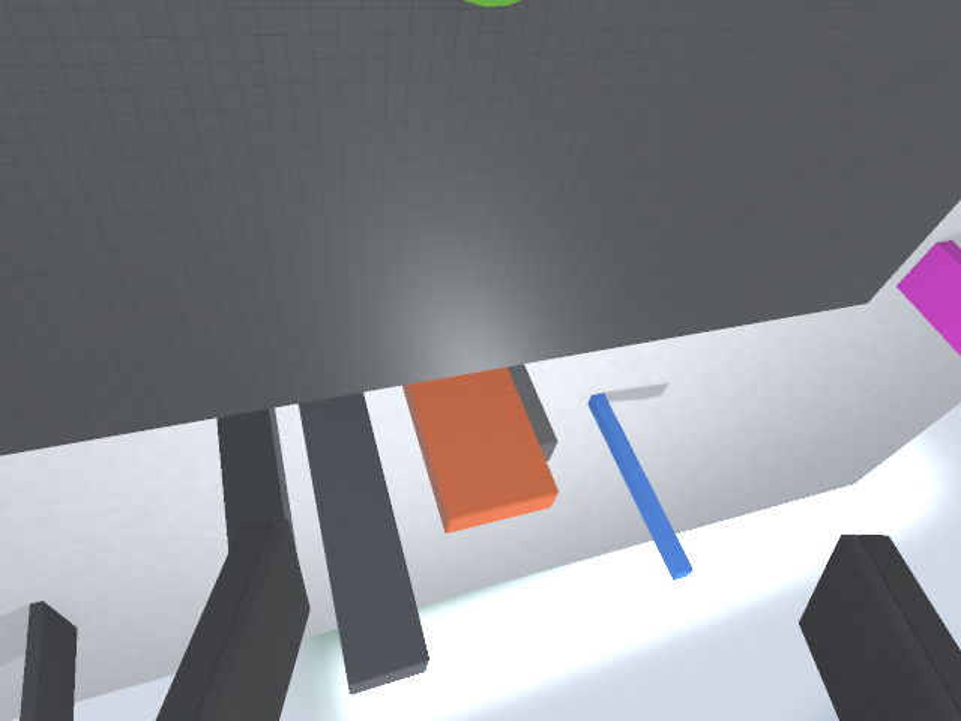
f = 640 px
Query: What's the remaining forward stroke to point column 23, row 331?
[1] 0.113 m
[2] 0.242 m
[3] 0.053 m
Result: 2
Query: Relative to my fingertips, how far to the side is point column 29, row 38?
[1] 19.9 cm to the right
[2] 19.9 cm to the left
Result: 2
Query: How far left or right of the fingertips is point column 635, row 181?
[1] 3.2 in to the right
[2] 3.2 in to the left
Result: 1
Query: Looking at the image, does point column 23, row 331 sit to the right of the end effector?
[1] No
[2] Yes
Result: 1
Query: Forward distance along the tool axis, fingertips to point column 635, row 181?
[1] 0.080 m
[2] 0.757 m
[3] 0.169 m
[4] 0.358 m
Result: 4
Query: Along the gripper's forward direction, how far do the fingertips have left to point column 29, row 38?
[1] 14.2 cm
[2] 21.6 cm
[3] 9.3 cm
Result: 2
